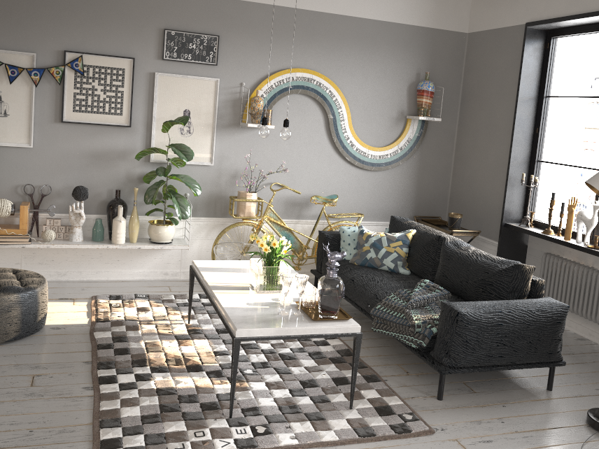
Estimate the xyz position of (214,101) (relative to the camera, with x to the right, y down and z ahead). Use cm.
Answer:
(-78, -113, 563)

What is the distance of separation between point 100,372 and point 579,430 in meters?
2.79

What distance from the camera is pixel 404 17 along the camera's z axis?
6094 mm

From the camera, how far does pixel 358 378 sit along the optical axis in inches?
157

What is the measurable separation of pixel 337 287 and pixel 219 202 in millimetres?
2619

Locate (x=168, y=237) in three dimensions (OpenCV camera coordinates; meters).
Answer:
(-1.16, 0.11, 5.49)

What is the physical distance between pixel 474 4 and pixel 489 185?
1.91 m

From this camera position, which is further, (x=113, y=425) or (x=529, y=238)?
(x=529, y=238)

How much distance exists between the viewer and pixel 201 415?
334cm

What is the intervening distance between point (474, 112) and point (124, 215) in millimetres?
3573

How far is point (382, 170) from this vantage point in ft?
20.8

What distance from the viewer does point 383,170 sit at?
20.9 ft

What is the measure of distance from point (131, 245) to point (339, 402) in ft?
8.39

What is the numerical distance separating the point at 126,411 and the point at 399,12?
180 inches

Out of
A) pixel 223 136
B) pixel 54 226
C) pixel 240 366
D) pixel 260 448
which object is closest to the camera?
pixel 260 448

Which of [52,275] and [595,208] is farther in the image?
[52,275]

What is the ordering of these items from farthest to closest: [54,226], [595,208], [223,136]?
[223,136] → [54,226] → [595,208]

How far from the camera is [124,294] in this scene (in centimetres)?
529

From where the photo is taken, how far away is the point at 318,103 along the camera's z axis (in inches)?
236

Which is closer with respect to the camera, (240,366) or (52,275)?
(240,366)

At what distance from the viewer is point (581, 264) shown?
521 centimetres

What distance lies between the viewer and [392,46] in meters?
6.11

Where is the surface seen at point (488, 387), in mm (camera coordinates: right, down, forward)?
(1212, 1047, 4058)
